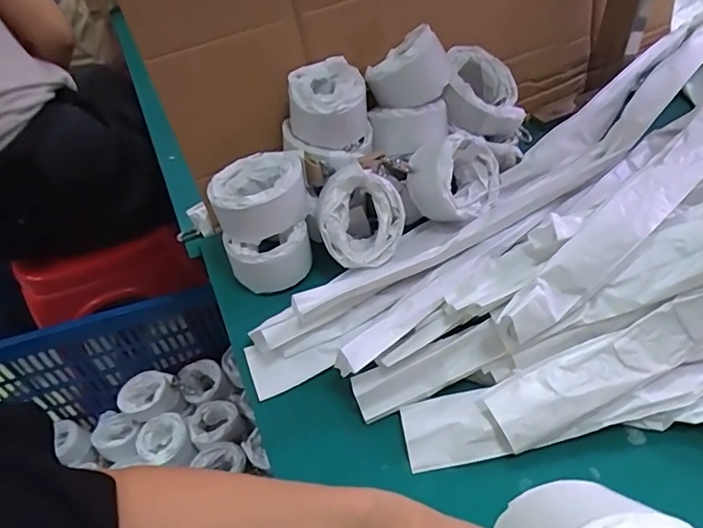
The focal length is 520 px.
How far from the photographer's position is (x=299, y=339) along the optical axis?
1.600 feet

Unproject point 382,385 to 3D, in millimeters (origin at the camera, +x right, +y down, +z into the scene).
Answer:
(26, 102, 437)

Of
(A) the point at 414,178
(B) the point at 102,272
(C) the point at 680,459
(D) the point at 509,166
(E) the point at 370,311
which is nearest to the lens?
(C) the point at 680,459

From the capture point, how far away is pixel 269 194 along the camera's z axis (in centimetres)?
49.6

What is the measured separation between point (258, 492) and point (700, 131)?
22.02 inches

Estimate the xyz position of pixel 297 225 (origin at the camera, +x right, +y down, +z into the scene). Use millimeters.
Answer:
(-56, -40, 534)

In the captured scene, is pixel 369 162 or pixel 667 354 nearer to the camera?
pixel 667 354

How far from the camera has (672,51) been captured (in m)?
0.741

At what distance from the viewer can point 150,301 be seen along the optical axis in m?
0.997

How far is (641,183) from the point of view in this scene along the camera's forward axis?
0.462 m

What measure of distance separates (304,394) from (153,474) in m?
0.153

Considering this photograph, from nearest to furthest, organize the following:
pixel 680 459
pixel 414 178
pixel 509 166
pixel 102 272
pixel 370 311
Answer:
pixel 680 459 → pixel 370 311 → pixel 414 178 → pixel 509 166 → pixel 102 272

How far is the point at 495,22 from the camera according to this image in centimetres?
71.3

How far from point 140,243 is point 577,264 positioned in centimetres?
84.3

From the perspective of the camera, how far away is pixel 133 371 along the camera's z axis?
112.7 centimetres

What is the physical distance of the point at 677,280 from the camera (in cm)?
40.3

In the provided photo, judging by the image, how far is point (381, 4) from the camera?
594 mm

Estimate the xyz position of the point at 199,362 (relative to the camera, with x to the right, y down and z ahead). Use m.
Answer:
(-0.327, 0.213, 1.121)

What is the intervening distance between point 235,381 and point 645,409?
843mm

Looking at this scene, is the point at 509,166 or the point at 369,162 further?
the point at 509,166

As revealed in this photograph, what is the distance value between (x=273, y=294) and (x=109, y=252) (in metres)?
0.597

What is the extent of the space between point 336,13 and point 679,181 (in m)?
0.395
